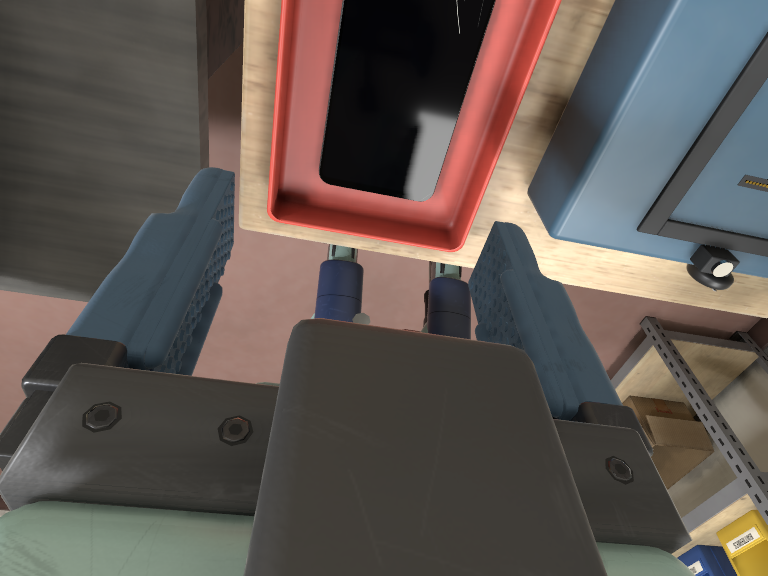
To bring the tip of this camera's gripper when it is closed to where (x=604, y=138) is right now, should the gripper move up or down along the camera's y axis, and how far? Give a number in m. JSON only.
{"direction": "up", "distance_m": 0.053}

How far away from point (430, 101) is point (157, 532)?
24.9 cm

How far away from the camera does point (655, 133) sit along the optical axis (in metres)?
0.220

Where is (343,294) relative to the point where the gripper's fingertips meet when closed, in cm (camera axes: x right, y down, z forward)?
(-5.5, 2.9, 56.1)

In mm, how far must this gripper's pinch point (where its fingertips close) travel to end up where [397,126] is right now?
134

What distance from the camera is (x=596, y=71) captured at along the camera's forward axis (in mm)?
235

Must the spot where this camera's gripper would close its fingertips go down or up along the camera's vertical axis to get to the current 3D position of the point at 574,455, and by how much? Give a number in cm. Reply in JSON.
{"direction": "down", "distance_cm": 4.6}

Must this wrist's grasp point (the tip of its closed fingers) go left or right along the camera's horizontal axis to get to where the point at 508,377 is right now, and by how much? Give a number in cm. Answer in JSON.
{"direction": "right", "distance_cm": 2.2}

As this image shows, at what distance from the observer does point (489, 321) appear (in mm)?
146

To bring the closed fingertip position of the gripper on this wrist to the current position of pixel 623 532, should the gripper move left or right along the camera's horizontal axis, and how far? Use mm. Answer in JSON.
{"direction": "right", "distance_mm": 42}

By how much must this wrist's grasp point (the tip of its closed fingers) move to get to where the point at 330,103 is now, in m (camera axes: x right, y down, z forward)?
(-0.023, -0.084, 0.101)

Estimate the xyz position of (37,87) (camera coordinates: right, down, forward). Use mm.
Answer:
(-270, -156, 361)

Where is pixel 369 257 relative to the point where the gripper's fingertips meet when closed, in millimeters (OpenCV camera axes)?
(-36, -73, 1240)

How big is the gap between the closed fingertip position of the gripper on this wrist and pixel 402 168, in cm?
13.9

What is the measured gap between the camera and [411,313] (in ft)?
5.078

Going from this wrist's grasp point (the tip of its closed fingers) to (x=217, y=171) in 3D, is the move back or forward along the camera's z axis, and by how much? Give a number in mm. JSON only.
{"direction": "back", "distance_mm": 19}

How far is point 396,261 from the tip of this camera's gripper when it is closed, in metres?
1.254

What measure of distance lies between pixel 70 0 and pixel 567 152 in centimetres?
35.2

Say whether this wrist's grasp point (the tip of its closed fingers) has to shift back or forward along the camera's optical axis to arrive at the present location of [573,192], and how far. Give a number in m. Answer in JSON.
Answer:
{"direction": "forward", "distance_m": 0.084}

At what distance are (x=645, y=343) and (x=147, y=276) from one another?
1.741 m
